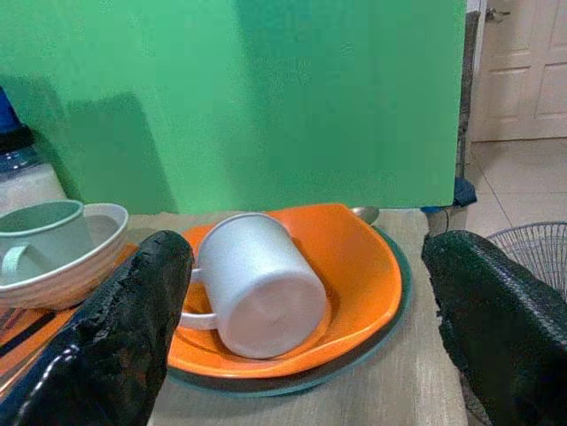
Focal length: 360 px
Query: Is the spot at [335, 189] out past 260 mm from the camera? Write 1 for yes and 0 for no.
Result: 1
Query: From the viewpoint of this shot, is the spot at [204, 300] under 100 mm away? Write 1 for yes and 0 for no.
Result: 0
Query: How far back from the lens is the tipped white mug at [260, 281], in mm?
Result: roughly 228 mm
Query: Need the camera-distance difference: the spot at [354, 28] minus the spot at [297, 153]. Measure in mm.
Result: roughly -82 mm
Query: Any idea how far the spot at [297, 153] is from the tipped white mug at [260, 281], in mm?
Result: roughly 242 mm
